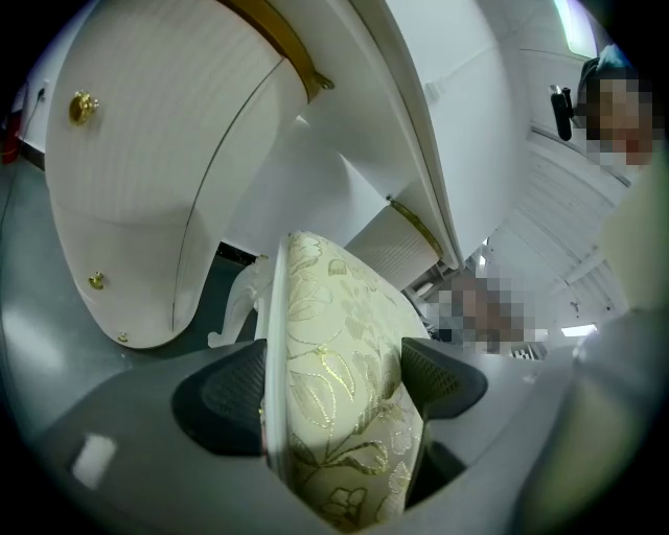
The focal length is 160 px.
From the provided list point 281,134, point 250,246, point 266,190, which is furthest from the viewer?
point 250,246

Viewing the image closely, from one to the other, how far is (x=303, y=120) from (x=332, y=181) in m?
0.261

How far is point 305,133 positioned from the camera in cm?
46.7

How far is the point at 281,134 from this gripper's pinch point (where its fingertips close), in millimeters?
642

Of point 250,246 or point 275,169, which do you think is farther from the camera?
point 250,246

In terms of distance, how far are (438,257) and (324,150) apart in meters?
0.561

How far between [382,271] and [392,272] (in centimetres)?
3.3

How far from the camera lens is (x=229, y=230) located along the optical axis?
601 millimetres

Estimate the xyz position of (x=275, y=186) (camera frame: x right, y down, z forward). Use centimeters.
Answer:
(-23.3, -31.0, 56.5)

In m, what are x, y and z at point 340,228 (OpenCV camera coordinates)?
(0.029, -0.186, 0.785)

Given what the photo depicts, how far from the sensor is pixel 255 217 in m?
0.619

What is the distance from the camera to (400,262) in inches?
18.13

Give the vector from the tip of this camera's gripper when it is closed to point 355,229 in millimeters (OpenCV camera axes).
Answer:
(105, -242, 708)

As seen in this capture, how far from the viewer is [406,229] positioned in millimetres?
446

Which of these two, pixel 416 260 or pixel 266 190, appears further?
pixel 266 190

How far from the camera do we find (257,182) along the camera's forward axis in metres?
0.530

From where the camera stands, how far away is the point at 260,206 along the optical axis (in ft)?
1.954

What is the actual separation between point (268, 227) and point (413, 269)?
1.995 ft

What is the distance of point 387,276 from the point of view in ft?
1.581

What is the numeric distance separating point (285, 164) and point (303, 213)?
0.220 meters

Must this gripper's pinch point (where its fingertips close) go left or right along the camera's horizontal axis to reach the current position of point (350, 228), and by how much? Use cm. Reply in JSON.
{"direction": "right", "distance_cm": 7.6}

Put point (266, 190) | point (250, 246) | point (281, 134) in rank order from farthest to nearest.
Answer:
point (250, 246) > point (266, 190) > point (281, 134)

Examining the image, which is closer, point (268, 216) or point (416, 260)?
point (416, 260)

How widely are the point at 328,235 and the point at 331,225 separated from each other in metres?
0.059

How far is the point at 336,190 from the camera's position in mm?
650

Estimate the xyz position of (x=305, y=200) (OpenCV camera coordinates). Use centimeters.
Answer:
(-12.3, -27.8, 64.1)
